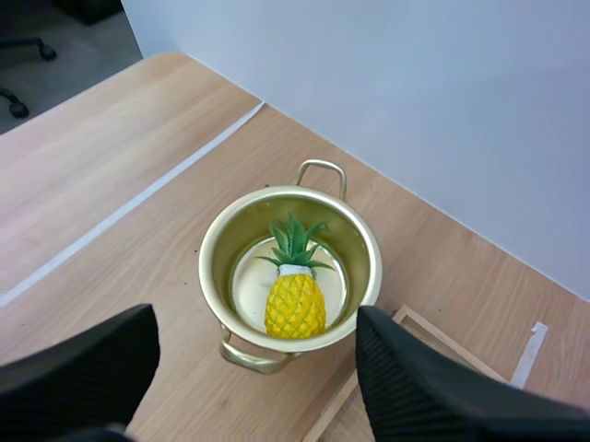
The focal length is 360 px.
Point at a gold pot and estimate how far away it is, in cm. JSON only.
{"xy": [236, 280], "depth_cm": 37.9}
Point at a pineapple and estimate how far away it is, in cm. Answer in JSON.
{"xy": [296, 308], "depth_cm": 31.6}
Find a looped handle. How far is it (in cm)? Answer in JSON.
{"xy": [320, 163], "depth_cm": 36.6}
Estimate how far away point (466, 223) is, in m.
0.439
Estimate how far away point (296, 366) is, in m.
0.346
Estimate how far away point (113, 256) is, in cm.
39.8
